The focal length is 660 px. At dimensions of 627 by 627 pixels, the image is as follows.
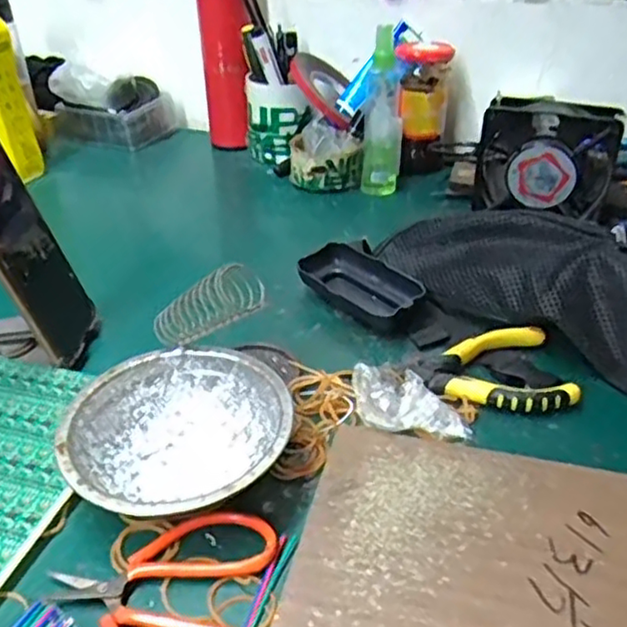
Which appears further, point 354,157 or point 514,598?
point 354,157

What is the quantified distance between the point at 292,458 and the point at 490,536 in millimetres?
121

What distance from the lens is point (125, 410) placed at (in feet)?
1.345

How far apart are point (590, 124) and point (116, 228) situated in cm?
62.2

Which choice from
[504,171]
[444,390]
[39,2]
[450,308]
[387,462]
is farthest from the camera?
[39,2]

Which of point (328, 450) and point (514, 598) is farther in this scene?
point (328, 450)

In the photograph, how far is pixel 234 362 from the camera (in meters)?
0.416

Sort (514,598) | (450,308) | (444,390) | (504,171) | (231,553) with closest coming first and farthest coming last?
(514,598), (231,553), (444,390), (450,308), (504,171)

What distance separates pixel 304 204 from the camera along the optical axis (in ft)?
2.560

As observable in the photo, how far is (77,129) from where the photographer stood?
2.825 feet

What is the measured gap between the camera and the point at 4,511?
358mm

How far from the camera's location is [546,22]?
716 millimetres

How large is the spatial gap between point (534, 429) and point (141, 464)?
0.245m

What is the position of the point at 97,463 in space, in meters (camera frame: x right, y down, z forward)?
(-0.124, 0.086, 0.378)

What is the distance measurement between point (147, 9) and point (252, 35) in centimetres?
21.9

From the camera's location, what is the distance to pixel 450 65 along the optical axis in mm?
718

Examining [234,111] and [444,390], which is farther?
[234,111]

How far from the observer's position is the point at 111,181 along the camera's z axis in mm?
881

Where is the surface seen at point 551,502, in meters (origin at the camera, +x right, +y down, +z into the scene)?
(0.130, 0.103, 0.360)

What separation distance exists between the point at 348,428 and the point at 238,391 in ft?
0.242

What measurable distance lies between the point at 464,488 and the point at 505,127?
1.179 ft

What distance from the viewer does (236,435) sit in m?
0.408

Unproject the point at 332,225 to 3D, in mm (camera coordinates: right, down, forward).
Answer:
(22, -103, 767)
